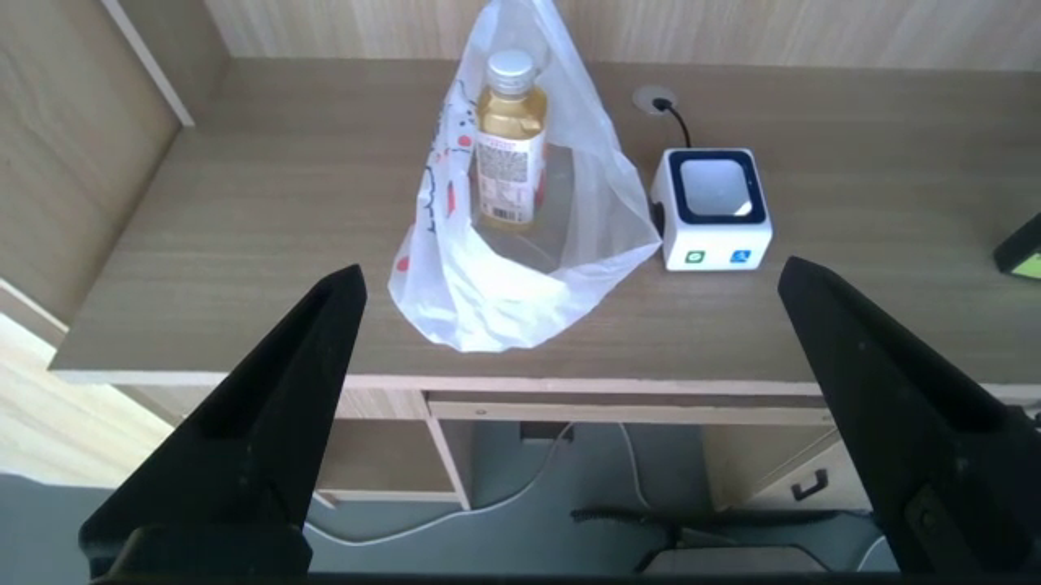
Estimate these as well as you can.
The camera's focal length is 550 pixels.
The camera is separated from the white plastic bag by 44 centimetres.
